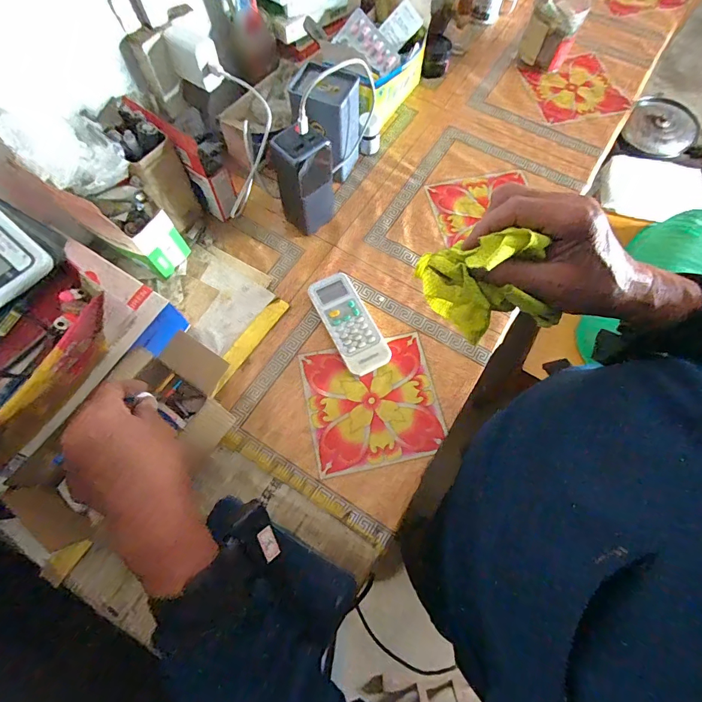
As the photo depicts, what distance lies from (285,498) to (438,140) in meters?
0.56

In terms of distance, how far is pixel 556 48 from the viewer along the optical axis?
642mm

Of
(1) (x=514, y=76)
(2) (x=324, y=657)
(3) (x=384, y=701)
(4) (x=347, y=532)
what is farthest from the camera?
(3) (x=384, y=701)

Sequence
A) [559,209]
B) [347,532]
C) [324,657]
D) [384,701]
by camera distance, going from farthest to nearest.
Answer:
[384,701], [347,532], [324,657], [559,209]

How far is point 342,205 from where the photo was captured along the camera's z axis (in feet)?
1.88

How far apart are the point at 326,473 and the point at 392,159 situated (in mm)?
471

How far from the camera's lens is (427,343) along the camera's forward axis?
50.4 cm

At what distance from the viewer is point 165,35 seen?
17.87 inches

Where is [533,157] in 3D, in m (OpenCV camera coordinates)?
(0.284, -0.301, 0.613)

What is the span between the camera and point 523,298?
0.33m

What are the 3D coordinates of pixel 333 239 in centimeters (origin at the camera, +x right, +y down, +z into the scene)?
(-2.5, -15.6, 55.3)

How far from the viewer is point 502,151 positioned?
0.61 meters

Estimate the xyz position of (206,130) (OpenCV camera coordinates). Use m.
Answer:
(-0.204, -0.313, 0.558)

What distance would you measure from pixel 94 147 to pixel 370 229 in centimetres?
33.6

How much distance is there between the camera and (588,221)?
0.961ft

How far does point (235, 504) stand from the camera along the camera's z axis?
422 millimetres

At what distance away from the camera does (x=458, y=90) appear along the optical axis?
0.66m

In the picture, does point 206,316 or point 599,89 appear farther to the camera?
point 599,89

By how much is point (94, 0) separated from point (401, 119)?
0.42 metres

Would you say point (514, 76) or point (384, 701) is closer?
point (514, 76)

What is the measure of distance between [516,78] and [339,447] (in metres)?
0.66

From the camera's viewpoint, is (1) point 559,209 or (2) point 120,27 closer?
(1) point 559,209

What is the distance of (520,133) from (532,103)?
0.07 metres
